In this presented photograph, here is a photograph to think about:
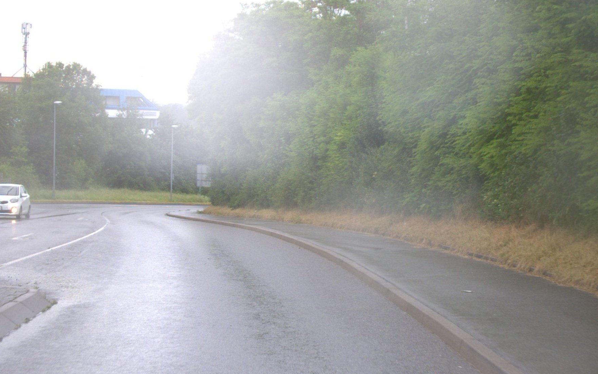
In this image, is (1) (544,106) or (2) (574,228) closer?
(2) (574,228)

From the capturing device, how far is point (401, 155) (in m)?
30.1

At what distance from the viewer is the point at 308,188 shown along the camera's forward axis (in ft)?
149

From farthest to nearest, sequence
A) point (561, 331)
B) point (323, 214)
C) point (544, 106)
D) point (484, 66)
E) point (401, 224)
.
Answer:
1. point (323, 214)
2. point (401, 224)
3. point (484, 66)
4. point (544, 106)
5. point (561, 331)

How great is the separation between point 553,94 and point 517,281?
5.65 metres

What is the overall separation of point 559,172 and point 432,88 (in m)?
10.1

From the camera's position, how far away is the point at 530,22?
21991mm

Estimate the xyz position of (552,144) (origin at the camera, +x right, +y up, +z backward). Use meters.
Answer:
(4.01, 0.67, -18.34)

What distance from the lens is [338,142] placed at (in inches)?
1630

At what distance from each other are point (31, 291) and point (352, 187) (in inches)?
1009

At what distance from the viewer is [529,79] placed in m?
20.8

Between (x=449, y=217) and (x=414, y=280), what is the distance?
36.5 feet

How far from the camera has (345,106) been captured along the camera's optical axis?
4060cm

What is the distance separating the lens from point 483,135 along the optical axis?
22.8 metres

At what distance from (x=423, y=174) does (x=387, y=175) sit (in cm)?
414

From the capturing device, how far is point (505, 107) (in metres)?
21.9

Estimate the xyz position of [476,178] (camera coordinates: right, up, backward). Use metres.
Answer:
(3.77, 0.18, -24.59)

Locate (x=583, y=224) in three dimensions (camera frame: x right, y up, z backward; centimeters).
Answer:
(437, -57, -1777)

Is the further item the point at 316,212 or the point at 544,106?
the point at 316,212

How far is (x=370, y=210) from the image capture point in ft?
107

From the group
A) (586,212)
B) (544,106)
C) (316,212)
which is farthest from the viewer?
(316,212)

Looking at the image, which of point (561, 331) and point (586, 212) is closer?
point (561, 331)

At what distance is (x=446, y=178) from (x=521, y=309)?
14111 millimetres
